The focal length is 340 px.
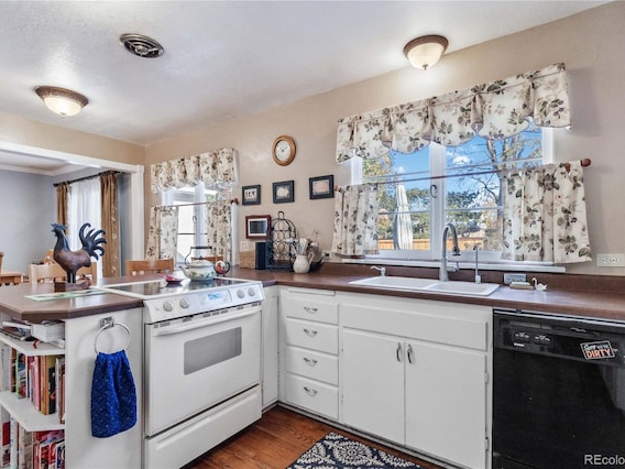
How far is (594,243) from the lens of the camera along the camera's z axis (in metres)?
1.92

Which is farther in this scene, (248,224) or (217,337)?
(248,224)

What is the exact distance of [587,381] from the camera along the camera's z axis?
1.43m

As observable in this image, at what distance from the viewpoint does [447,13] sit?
6.36 feet

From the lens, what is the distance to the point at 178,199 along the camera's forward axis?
418 centimetres

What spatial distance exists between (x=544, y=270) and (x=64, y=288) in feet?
8.81

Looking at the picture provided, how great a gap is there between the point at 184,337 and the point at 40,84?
251cm

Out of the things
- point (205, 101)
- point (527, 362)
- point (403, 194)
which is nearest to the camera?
point (527, 362)

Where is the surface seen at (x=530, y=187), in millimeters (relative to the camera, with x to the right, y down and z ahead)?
(1270, -272, 2034)

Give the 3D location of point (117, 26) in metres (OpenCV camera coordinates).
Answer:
(-1.16, -1.23, 2.00)

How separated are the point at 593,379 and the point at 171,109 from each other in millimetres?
3600

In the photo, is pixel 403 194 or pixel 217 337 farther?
pixel 403 194

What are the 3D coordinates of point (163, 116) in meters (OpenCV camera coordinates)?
(-1.52, -1.20, 3.45)

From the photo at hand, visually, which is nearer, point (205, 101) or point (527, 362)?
point (527, 362)

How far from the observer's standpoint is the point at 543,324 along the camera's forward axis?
150 cm

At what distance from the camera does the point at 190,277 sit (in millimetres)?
2196

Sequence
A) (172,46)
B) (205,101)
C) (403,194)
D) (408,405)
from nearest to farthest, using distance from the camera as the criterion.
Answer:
1. (408,405)
2. (172,46)
3. (403,194)
4. (205,101)

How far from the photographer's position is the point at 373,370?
6.51 feet

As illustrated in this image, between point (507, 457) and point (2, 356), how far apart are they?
98.5 inches

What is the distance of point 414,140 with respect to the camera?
2434 mm

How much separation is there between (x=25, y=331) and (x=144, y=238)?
118 inches

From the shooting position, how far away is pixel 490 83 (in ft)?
7.18

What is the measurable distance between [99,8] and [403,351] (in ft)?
8.14
